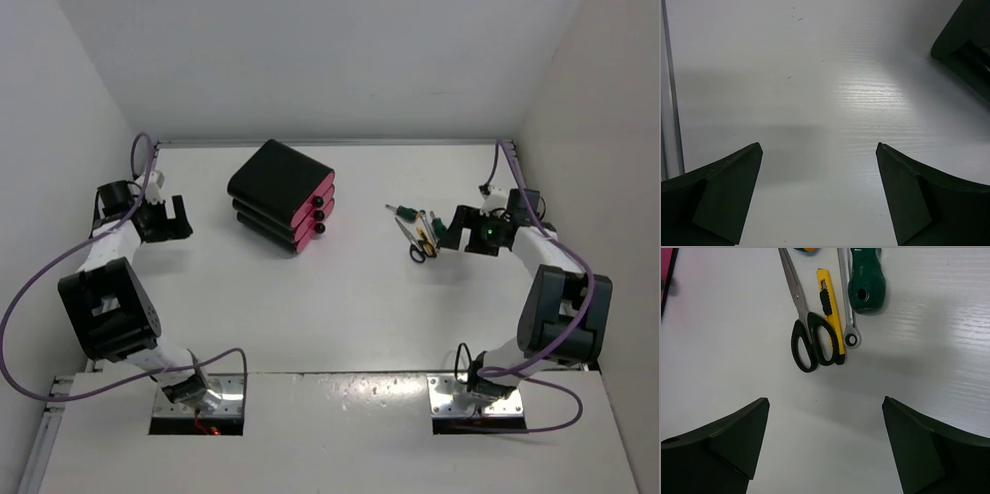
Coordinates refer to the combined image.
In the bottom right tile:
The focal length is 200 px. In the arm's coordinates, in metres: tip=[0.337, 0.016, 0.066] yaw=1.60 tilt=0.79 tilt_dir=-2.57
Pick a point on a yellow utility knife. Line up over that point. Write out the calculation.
Yellow utility knife: at (833, 314)
Spot straight below the gripper: (859, 380)
Offset right in the picture ≈ -0.027 m
Offset up in the picture ≈ 0.069 m
Picture right, in the arm's axes = (cos(yaw), sin(yaw)) = (cos(1.60), sin(1.60)) = (-0.029, 1.000)
Picture up, in the arm's axes = (-sin(yaw), cos(yaw)) = (-1.000, -0.029)
Move = offset right × picture right + offset up × picture up = -0.027 × (-0.029, 1.000) + 0.069 × (-1.000, -0.029) = (-0.068, -0.029) m
Goal = tip + move = (0.337, 0.016) + (-0.068, -0.029) = (0.269, -0.013) m
Length of the move = √((-0.068)² + (-0.029)²) = 0.074 m
Lined up already (within 0.02 m)? 0.074 ≥ 0.02, so no
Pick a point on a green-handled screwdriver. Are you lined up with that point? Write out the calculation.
Green-handled screwdriver: at (866, 284)
Spot straight below the gripper: (859, 380)
Offset right in the picture ≈ 0.015 m
Offset up in the picture ≈ 0.090 m
Picture right, in the arm's axes = (cos(yaw), sin(yaw)) = (cos(1.60), sin(1.60)) = (-0.029, 1.000)
Picture up, in the arm's axes = (-sin(yaw), cos(yaw)) = (-1.000, -0.029)
Move = offset right × picture right + offset up × picture up = 0.015 × (-0.029, 1.000) + 0.090 × (-1.000, -0.029) = (-0.090, 0.012) m
Goal = tip + move = (0.337, 0.016) + (-0.090, 0.012) = (0.247, 0.028) m
Length of the move = √((-0.090)² + 0.012²) = 0.091 m
Lined up (within 0.02 m)? 0.091 ≥ 0.02, so no
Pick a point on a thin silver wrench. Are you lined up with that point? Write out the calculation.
Thin silver wrench: at (848, 325)
Spot straight below the gripper: (859, 380)
Offset right in the picture ≈ -0.011 m
Offset up in the picture ≈ 0.058 m
Picture right, in the arm's axes = (cos(yaw), sin(yaw)) = (cos(1.60), sin(1.60)) = (-0.029, 1.000)
Picture up, in the arm's axes = (-sin(yaw), cos(yaw)) = (-1.000, -0.029)
Move = offset right × picture right + offset up × picture up = -0.011 × (-0.029, 1.000) + 0.058 × (-1.000, -0.029) = (-0.058, -0.013) m
Goal = tip + move = (0.337, 0.016) + (-0.058, -0.013) = (0.279, 0.003) m
Length of the move = √((-0.058)² + (-0.013)²) = 0.059 m
Lined up (within 0.02 m)? 0.059 ≥ 0.02, so no
